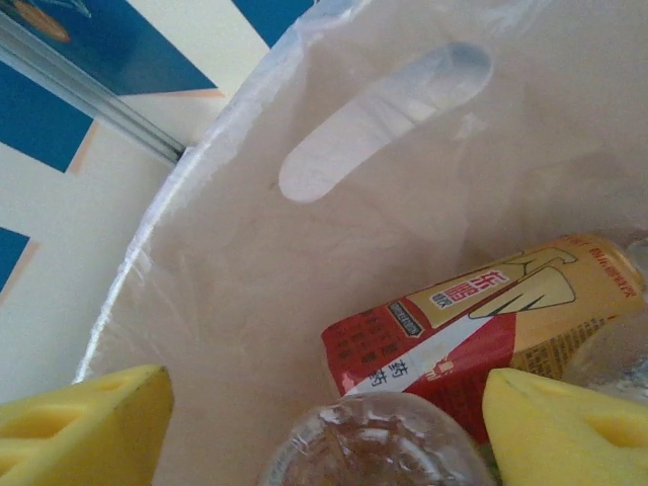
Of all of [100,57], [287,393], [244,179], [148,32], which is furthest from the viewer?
[100,57]

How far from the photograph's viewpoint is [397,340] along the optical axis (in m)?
0.166

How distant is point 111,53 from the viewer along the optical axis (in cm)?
48.6

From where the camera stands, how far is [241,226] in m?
0.148

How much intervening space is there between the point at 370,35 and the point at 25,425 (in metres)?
0.127

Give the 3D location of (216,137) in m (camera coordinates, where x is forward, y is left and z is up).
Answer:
(0.127, 0.034, 0.034)

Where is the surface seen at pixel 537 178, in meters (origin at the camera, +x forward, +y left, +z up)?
(0.174, -0.095, 0.028)

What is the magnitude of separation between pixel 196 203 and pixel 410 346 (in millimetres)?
100

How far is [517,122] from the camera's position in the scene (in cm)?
14.7

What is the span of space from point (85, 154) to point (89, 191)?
60mm

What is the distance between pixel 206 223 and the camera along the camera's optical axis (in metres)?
0.138

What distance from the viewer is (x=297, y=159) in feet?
0.477

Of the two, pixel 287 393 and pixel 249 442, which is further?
pixel 287 393

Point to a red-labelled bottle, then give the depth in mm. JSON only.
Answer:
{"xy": [476, 324], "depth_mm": 160}

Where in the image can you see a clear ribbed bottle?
(375, 446)

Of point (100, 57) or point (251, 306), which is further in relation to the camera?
point (100, 57)

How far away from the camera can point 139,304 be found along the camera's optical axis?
5.10 inches

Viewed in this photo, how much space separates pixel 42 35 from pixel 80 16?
0.127 meters

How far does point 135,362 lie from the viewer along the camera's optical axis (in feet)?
0.425
